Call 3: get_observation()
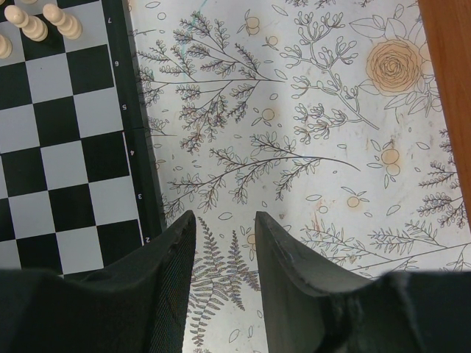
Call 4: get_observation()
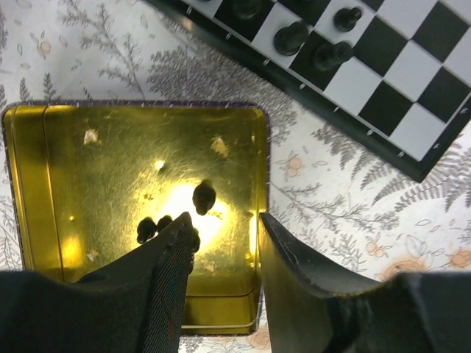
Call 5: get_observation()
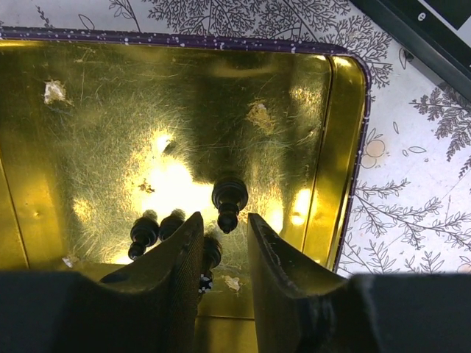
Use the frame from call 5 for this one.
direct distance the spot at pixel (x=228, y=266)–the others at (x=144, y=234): 2 inches
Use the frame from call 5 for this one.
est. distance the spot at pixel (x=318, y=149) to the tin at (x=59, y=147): 5 inches
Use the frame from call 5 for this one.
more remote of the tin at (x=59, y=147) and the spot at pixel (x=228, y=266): the spot at pixel (x=228, y=266)
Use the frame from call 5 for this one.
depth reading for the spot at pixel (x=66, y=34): 4 inches
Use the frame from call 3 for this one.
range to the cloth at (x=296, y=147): 9 inches
